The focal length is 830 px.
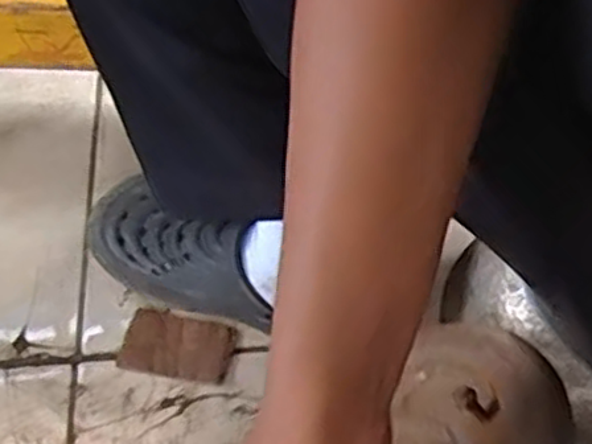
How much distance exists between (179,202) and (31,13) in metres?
0.176

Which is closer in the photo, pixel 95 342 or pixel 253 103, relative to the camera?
pixel 253 103

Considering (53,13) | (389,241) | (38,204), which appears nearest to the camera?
(389,241)

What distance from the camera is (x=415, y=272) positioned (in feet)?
1.113

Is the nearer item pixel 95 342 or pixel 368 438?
pixel 368 438

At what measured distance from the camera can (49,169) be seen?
2.402 feet

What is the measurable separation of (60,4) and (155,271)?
0.207 metres

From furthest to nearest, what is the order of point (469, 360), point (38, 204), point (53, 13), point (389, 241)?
point (38, 204) > point (53, 13) > point (469, 360) > point (389, 241)

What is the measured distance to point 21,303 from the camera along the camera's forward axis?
666 mm

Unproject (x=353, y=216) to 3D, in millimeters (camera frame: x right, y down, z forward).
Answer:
(23, -2, 326)

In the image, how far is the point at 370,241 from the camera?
329 mm

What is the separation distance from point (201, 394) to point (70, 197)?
21.1cm

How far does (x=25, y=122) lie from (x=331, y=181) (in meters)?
0.502

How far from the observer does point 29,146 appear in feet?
2.437

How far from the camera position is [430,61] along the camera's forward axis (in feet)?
1.064

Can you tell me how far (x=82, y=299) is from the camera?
668 mm

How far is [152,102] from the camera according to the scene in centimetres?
52.1

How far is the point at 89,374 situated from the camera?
2.090 ft

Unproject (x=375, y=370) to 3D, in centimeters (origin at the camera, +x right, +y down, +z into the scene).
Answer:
(3.2, 6.0, 33.4)

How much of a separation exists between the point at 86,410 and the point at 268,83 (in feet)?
0.990

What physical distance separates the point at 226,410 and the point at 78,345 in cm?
12.9

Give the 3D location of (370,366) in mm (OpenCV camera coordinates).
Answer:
(30, 58, 332)

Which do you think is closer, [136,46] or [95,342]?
[136,46]
